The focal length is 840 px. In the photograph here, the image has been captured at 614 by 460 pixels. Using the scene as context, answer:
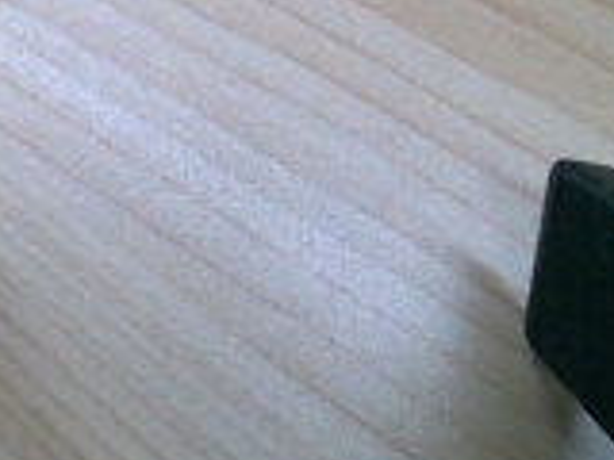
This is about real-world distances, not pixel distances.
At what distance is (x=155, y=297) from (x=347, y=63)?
47mm

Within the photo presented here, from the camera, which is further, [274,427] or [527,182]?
[527,182]

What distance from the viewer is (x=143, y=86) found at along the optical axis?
0.385 ft

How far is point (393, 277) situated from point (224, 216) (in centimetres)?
2.3

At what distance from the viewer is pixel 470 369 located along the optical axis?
11.1cm

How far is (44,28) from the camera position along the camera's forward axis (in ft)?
0.387

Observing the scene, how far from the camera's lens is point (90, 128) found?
4.43 inches

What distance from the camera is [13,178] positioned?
0.107m

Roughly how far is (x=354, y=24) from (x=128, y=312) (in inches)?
2.25

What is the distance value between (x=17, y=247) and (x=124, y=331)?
0.018m

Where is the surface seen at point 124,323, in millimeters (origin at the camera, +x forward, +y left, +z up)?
(103, 23, -12)

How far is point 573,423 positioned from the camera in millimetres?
111

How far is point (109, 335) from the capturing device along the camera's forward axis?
0.102m

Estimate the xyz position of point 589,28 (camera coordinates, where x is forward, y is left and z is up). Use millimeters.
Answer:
(138, -42, 31)

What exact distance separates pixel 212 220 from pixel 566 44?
6.3 cm

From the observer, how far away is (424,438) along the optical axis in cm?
10.6

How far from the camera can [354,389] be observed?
0.106m

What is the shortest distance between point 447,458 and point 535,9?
0.234ft

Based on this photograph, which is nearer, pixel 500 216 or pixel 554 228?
pixel 554 228

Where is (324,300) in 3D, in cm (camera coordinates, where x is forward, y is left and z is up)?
(11.0, -0.2, -0.9)
